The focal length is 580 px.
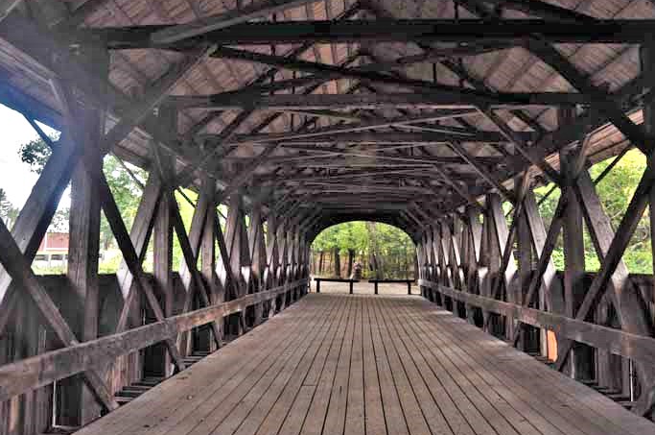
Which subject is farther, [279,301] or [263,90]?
[279,301]

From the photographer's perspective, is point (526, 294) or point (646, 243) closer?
point (526, 294)

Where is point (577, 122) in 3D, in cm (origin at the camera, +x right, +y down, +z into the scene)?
(241, -92, 551)

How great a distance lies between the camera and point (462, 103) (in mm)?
5459

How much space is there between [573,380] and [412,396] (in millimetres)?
1607

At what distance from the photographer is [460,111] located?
21.1 ft

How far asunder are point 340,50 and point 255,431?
562 cm

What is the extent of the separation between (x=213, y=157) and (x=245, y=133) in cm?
58

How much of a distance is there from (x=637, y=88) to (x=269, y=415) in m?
3.68

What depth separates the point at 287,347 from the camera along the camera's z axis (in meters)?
7.57

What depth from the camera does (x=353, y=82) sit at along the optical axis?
29.9 feet

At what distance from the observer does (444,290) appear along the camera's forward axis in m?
13.8

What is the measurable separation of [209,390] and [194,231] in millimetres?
2679

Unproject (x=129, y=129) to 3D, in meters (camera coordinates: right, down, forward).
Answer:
(-1.52, -0.68, 4.44)

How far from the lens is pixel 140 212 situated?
5.48m

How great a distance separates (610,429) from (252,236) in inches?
323

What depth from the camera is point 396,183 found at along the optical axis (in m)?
13.7

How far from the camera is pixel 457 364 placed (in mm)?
6190

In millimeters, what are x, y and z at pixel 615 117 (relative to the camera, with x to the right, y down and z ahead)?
(2165, -751, 4297)

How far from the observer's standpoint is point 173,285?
6511 millimetres

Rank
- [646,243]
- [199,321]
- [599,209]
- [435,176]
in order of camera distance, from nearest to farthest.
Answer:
[599,209] < [199,321] < [435,176] < [646,243]

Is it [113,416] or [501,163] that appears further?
[501,163]

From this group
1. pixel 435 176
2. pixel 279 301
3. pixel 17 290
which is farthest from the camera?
pixel 279 301
